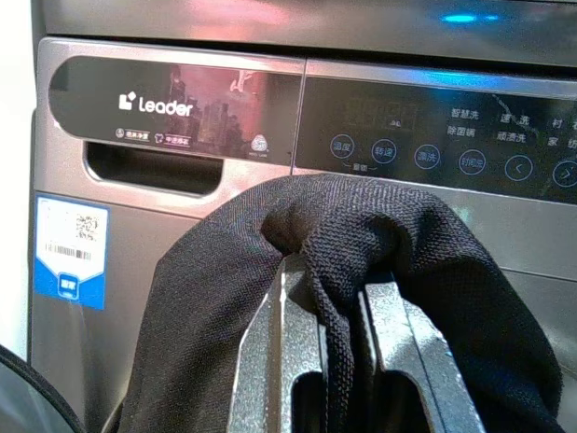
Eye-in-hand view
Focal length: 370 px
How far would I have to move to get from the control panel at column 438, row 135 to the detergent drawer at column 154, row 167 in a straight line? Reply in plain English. The distance separating the control panel at column 438, row 135 and the detergent drawer at column 154, row 167 is roughly 188 mm.
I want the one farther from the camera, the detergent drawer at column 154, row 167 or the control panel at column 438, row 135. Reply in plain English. Comparing the detergent drawer at column 154, row 167 with the control panel at column 438, row 135, the object at greater depth is the detergent drawer.
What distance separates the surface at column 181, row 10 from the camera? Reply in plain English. The z-distance from the camera to the surface at column 181, row 10 is 229 mm.
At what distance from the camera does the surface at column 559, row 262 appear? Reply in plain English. The camera's distance to the surface at column 559, row 262 comes out to 204 mm.
